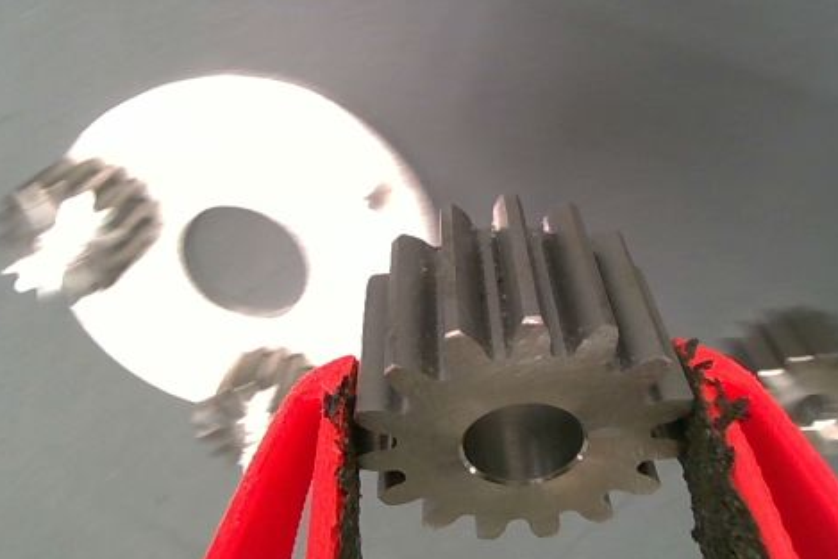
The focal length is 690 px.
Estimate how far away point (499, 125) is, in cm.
23.0
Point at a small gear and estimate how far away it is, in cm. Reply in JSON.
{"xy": [81, 220], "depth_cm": 20.9}
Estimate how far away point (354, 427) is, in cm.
8.4
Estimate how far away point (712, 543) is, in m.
0.078
